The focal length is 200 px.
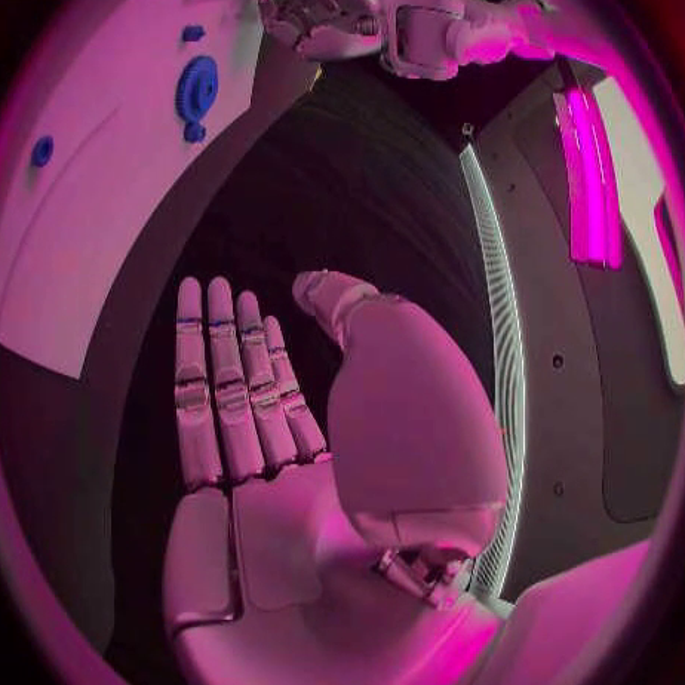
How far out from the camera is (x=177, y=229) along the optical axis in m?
0.210

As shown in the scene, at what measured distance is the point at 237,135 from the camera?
0.833ft

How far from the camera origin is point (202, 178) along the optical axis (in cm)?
21.9

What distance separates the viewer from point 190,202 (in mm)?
217
